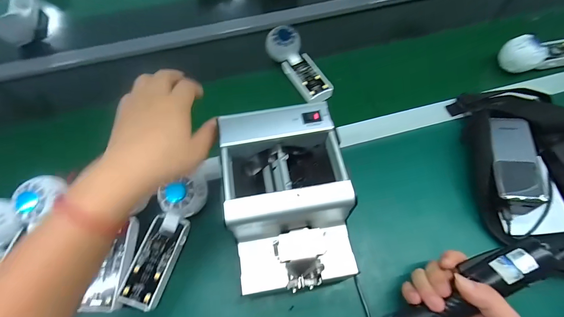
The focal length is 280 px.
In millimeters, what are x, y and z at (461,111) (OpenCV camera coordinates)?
(299, -78, 459)

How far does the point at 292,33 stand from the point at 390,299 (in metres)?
0.467

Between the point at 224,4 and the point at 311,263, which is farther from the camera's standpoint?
the point at 224,4

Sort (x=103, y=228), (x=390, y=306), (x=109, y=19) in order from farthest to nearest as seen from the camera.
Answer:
1. (x=109, y=19)
2. (x=390, y=306)
3. (x=103, y=228)

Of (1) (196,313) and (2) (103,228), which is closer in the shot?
(2) (103,228)

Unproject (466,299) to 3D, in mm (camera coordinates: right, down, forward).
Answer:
(184, 140, 276)

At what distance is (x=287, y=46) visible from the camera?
522 millimetres

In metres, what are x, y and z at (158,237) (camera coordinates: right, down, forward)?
(-0.162, 0.103, 0.363)

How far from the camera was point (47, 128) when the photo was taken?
1.150 metres

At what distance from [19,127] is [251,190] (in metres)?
1.201

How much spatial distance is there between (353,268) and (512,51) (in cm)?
50.5

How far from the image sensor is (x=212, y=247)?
375 millimetres

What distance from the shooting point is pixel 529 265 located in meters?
0.274

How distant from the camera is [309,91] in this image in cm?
49.2

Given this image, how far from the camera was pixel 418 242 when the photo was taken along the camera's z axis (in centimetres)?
37.7

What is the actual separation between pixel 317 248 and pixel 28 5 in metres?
0.864

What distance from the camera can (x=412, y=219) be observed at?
1.312 feet

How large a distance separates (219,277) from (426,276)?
0.829 ft

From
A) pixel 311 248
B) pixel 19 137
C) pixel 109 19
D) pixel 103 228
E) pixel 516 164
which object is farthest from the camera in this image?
pixel 19 137

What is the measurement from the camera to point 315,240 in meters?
0.282

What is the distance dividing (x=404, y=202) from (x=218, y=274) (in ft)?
0.939

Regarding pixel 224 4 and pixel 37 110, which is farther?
pixel 37 110

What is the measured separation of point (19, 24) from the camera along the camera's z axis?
0.600m
